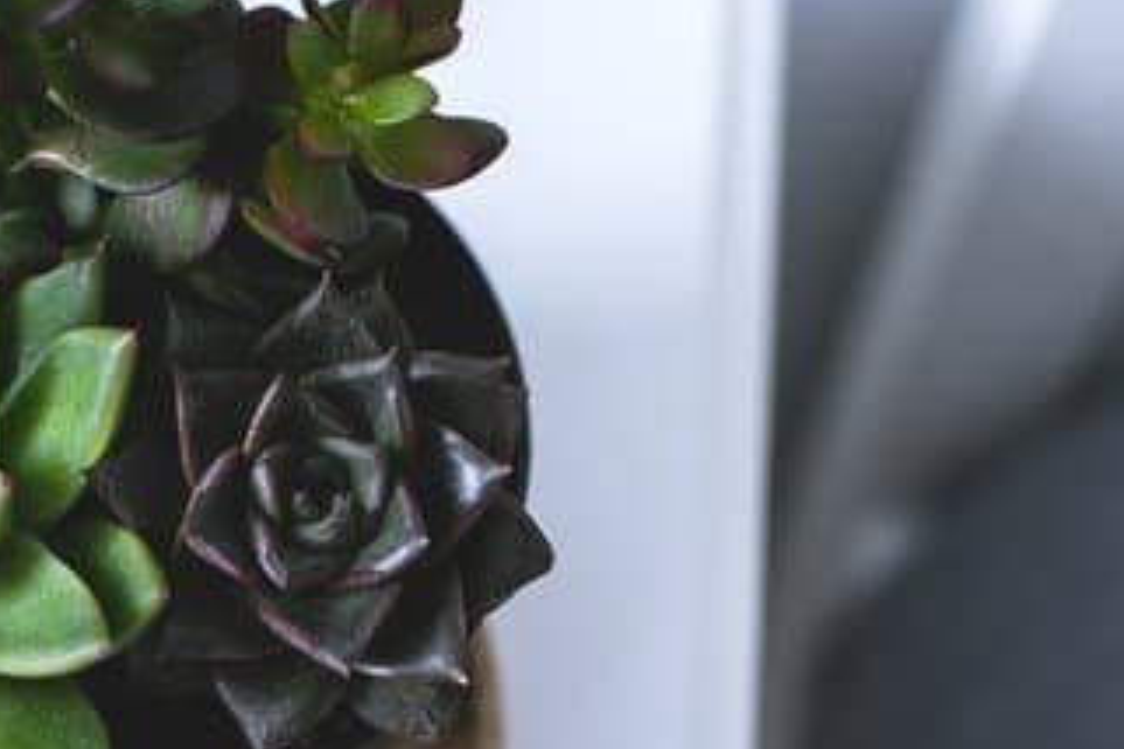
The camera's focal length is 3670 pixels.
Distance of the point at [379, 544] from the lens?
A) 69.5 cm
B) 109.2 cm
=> A)
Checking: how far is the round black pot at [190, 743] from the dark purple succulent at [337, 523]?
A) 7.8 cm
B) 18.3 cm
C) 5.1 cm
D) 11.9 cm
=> A)
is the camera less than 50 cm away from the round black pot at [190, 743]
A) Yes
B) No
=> B)
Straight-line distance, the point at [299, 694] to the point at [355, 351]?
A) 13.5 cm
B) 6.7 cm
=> B)
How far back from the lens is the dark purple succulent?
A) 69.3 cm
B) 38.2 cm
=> A)
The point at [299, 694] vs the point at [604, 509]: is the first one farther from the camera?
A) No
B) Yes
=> A)
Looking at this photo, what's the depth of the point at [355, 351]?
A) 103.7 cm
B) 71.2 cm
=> B)
